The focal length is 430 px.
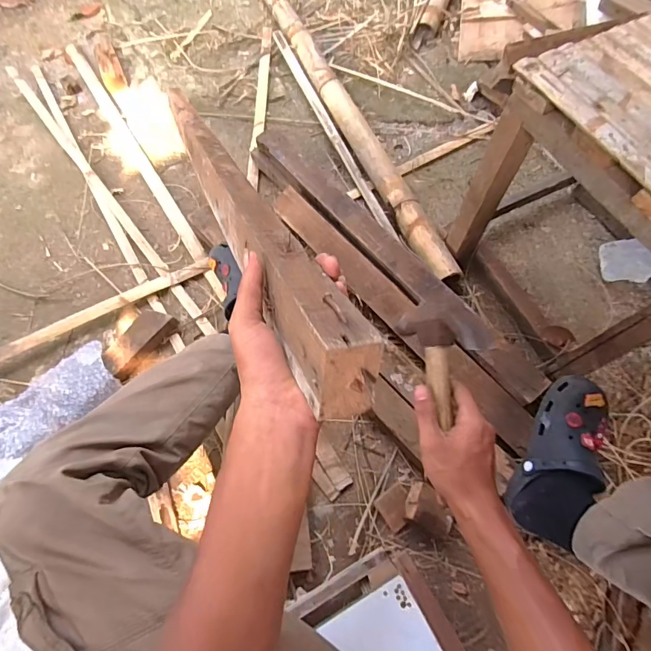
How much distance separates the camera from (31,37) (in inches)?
50.78

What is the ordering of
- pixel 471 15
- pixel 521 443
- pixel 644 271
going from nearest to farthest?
1. pixel 521 443
2. pixel 644 271
3. pixel 471 15

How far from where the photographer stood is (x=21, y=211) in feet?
3.33

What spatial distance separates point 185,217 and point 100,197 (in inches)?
9.72

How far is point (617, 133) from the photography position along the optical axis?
0.49m

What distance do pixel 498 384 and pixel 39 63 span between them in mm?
1557

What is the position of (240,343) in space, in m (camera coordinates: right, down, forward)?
(-0.061, 0.012, 0.303)

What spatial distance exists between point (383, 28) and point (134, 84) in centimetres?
74.5

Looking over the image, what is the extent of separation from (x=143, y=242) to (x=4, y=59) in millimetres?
907

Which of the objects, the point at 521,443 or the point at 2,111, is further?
the point at 2,111

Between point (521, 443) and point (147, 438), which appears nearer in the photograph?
point (147, 438)

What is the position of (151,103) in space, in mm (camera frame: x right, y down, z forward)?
(-492, -627, 1146)

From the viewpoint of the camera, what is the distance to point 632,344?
602mm

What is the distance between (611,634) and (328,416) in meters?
0.71

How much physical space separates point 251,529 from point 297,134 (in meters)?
1.04

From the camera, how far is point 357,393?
0.878 feet

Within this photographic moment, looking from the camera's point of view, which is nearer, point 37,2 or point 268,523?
point 268,523

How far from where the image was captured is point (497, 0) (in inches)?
48.82

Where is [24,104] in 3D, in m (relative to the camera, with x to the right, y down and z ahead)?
(-0.866, -0.635, 1.147)

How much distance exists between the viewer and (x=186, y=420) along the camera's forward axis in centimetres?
56.6

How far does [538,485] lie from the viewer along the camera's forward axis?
26.51 inches

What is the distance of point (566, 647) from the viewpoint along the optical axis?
36.0cm

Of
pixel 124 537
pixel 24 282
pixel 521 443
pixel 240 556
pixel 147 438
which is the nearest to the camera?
pixel 240 556
